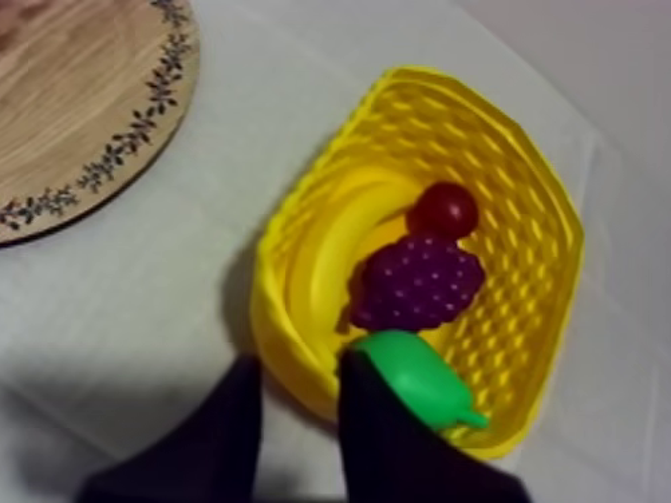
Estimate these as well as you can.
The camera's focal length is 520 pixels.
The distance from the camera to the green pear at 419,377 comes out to 29.2 centimeters.
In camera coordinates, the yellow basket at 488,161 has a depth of 36.3 centimeters.
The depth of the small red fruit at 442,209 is 37.0 centimeters.
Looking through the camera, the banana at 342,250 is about 35.2 centimeters away.
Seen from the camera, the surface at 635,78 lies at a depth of 50.6 centimeters.
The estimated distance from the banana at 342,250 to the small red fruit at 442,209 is 8.1 centimeters.
